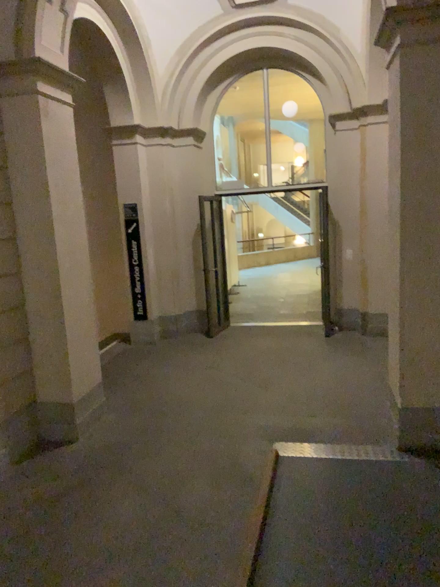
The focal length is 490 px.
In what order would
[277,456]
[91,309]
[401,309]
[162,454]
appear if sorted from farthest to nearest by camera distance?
[91,309] > [162,454] > [401,309] > [277,456]

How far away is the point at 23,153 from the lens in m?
3.98

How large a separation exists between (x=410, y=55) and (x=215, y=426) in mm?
3247

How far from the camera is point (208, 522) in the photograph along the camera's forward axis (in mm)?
3000

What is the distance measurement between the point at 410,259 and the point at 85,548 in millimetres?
2816

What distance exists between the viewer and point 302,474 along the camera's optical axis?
336 centimetres

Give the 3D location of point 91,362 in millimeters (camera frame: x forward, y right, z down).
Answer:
(4645, -1226, 669)

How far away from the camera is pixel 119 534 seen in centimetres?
294

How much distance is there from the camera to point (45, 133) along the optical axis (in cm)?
395

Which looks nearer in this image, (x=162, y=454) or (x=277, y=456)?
(x=277, y=456)

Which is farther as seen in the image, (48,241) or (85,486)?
(48,241)

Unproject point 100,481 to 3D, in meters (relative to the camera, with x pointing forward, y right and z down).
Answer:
(3.53, -0.87, 1.37)

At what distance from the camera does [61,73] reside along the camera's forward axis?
13.1 feet

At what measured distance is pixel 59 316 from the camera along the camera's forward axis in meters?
4.12

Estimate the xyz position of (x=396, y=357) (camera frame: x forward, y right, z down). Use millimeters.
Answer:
(3680, 1320, 495)

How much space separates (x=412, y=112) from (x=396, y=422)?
2.29 metres

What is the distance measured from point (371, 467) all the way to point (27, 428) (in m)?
2.71

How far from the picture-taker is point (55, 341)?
416 centimetres

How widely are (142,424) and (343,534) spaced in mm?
2285

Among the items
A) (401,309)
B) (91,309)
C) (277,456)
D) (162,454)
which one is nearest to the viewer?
(277,456)

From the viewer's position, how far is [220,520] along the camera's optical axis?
9.90 feet

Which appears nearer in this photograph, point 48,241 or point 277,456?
point 277,456

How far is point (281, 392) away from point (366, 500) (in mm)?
2031
